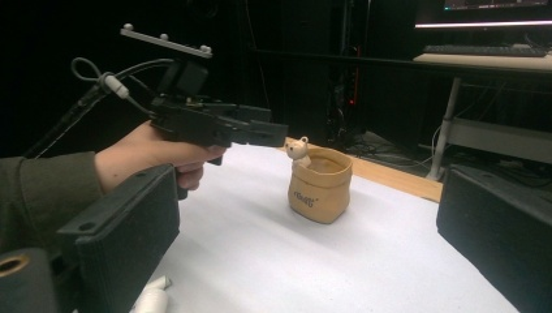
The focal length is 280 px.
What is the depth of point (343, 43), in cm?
206.4
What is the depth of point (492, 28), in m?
1.270
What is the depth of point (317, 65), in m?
1.584
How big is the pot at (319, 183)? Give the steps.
Actual size ~ 10.5 cm
Edges: (318, 146), (318, 222)
Size in pixels = 222 - 146 = 76 px
